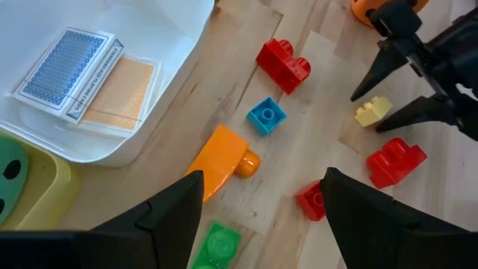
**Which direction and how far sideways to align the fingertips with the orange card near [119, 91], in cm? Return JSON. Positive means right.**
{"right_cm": -13.3}

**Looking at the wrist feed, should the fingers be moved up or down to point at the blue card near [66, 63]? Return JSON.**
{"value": "up"}

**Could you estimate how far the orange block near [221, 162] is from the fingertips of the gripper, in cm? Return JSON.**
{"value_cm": 12.9}

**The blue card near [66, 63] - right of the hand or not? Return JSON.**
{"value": false}

